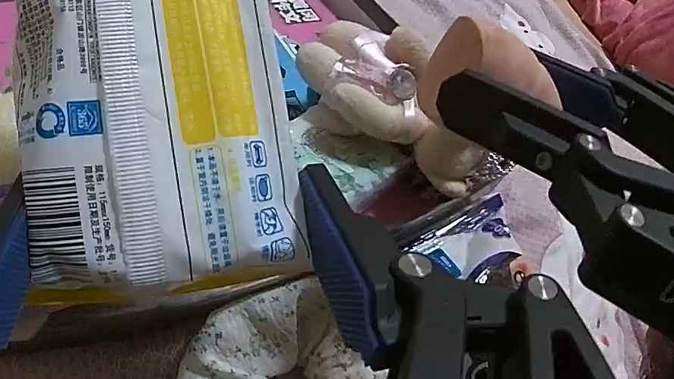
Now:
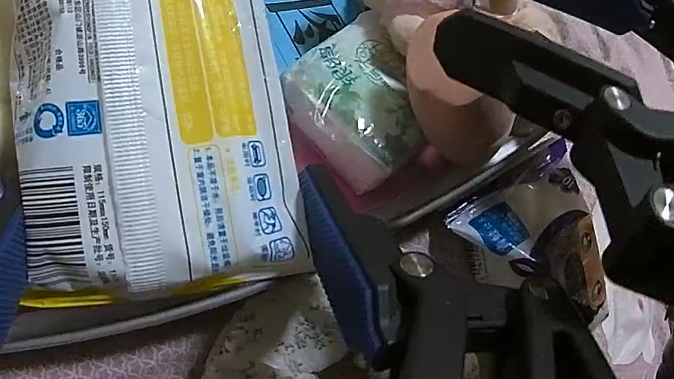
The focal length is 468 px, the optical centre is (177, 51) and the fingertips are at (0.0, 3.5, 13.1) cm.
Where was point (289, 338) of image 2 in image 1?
[246, 346]
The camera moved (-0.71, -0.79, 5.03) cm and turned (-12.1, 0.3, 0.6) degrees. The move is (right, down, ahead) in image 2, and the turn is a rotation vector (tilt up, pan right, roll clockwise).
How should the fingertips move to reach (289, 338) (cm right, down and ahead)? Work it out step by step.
In image 1: (246, 346)
Lens distortion: large, but it has little effect on this depth
Corrected for the turn = (246, 346) rotated by (12.1, -0.3, -0.6) degrees = (239, 222)
Disparity in y = 222 - 338 = -116 px
Pixels from centre = 222 - 51 = 171 px
Depth = (focal length · move down - pixels from centre · move ahead) / disparity = (468 · (-0.79) - 171 · 5.03) / (-116) = (-369.72 - 860.13) / (-116) = -1229.85 / (-116) = 10.6 cm
Right of the camera ≈ 3.0 cm
Down from the camera ≈ 7.7 cm
From the fingertips = (right, down, depth) - fingertips = (3.0, 7.7, 10.6) - (0.0, 3.5, 13.1) = (3.0, 4.2, -2.5) cm
Would closing now pinch that exact spot? no
